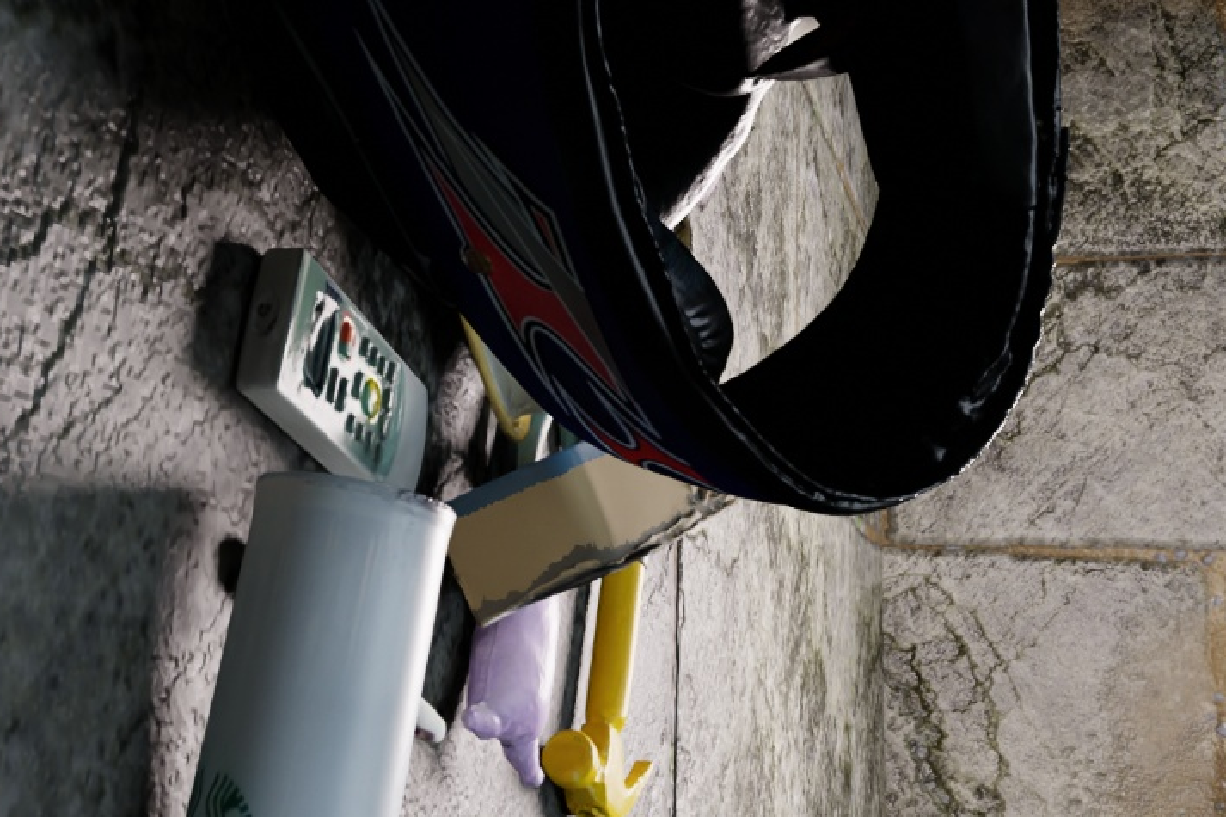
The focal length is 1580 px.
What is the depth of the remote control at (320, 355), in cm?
59.8
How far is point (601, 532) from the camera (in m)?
0.703
